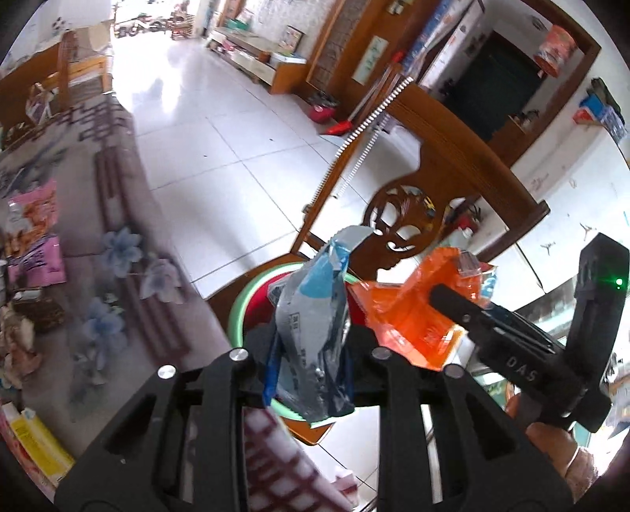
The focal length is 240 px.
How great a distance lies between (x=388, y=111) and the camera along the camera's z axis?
1.259ft

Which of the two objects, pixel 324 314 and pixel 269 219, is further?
pixel 269 219

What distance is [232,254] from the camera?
42.22 inches

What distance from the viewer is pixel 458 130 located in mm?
344

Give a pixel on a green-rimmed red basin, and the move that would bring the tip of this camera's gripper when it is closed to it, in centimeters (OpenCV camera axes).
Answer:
(240, 310), offset (-9.4, 4.7, 16.4)

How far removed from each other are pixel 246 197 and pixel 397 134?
2.08 metres

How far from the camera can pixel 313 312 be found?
0.09m

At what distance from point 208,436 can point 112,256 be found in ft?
0.86

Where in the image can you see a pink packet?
[35,240]

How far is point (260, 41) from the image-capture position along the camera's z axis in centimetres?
203.8

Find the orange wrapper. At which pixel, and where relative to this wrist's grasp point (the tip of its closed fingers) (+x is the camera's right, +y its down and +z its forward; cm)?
(409, 315), offset (7.4, 1.7, 3.9)

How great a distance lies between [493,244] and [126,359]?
23.48 inches

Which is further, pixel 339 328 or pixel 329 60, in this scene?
pixel 329 60

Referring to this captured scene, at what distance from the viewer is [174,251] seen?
26.0 cm

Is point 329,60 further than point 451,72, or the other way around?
point 451,72

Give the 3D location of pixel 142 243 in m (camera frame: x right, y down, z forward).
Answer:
(-0.195, -0.004, 0.228)

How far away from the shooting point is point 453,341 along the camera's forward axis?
0.505 feet

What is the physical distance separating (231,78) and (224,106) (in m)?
0.72

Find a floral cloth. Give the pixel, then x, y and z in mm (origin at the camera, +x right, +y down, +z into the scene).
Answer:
[130, 275], at (-196, 31, 205)

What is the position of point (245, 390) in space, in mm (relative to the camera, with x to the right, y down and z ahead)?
(-21, 44, 63)

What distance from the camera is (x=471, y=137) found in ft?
1.11
